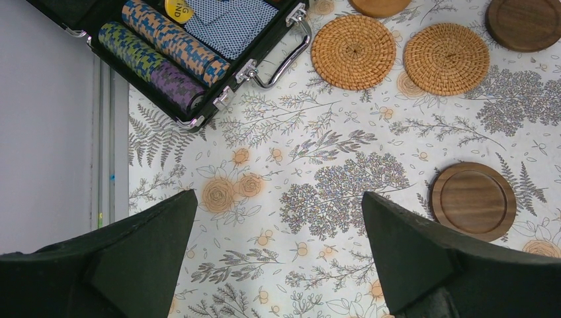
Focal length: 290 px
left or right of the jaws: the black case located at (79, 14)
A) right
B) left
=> B
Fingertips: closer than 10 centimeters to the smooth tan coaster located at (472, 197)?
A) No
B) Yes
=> A
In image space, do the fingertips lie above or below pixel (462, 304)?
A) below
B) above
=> B
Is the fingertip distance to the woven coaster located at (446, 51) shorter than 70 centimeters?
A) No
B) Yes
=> B
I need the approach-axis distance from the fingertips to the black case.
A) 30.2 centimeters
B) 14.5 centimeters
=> A
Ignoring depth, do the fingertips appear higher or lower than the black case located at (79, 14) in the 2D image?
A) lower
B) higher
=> A
